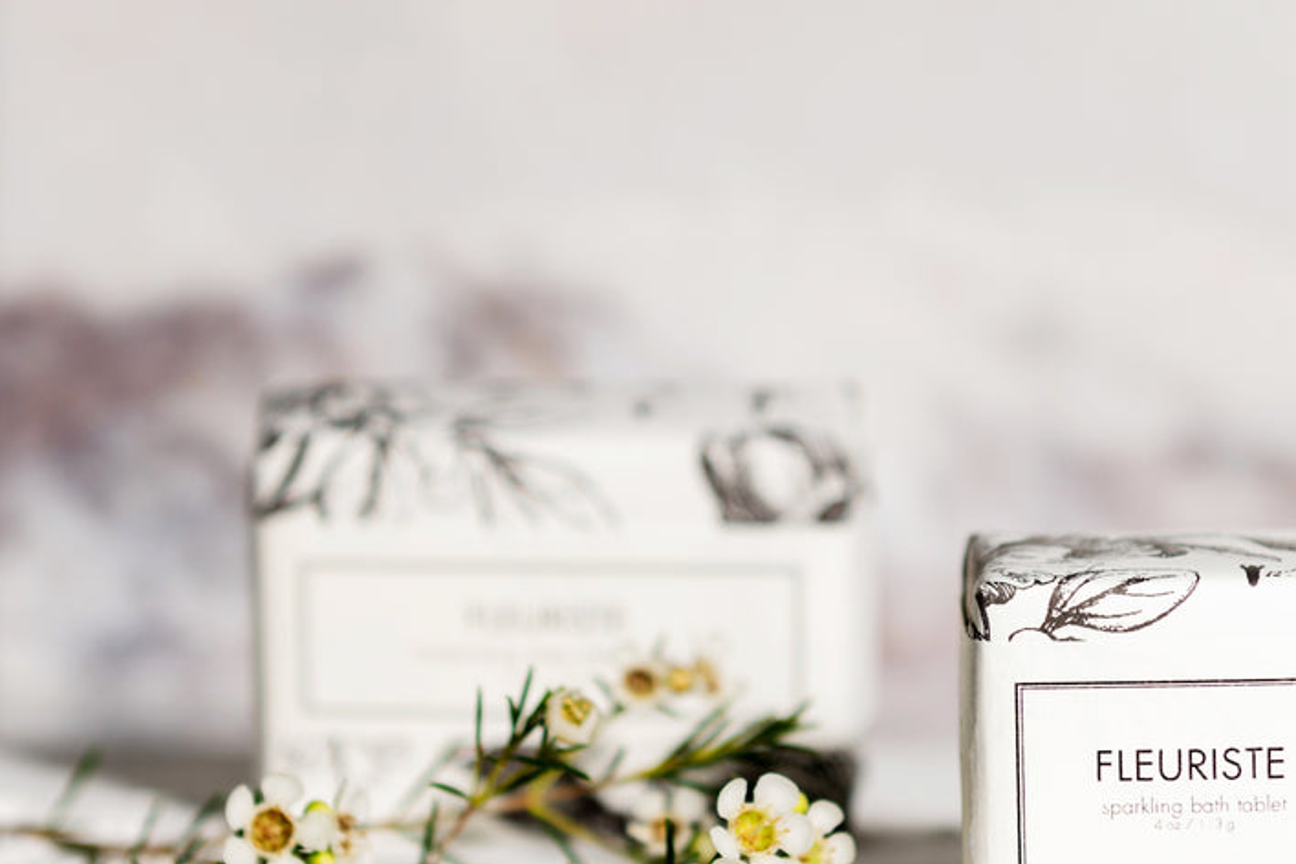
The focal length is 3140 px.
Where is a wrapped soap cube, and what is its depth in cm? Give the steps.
Location: (553, 566)
Endpoints: (257, 577), (868, 553)
Size in the image = √((868 − 257)² + (577 − 553)²) = 611 px
Real size ≈ 8.6 cm
Distance from the camera = focal length × real size ÷ size in the image = 3140 × 8.6 ÷ 611 = 44.2 cm
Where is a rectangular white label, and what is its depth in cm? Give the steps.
Location: (535, 630)
Endpoints: (301, 639), (799, 619)
Size in the image = √((799 − 301)² + (639 − 619)²) = 498 px
Real size ≈ 7.0 cm
Distance from the camera = focal length × real size ÷ size in the image = 3140 × 7.0 ÷ 498 = 44.1 cm
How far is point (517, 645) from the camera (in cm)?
44.1
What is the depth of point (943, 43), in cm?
57.6
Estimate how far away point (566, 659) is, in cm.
44.0
